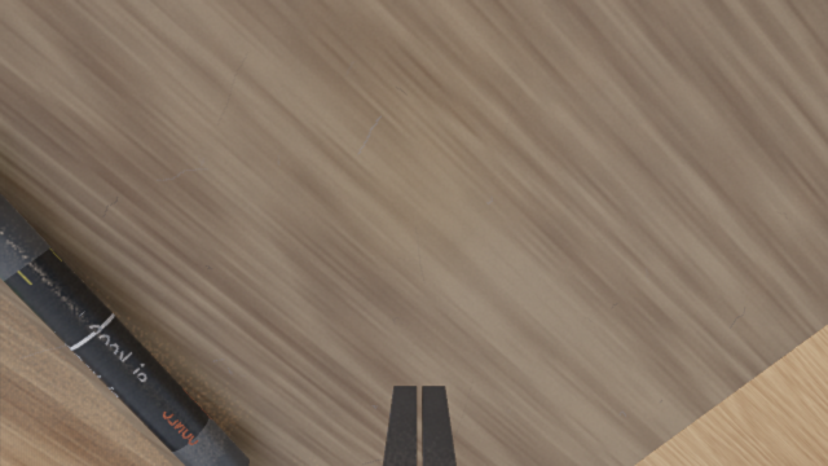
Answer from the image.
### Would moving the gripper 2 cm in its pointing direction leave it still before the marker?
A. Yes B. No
A

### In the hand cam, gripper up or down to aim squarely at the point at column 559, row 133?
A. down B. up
B

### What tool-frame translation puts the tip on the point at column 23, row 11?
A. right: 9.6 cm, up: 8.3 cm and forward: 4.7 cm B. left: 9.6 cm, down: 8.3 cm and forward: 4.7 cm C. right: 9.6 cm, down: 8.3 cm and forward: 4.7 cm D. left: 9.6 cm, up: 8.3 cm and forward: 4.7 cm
D

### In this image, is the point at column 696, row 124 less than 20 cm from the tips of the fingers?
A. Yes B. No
A

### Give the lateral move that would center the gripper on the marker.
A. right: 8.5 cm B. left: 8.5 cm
B

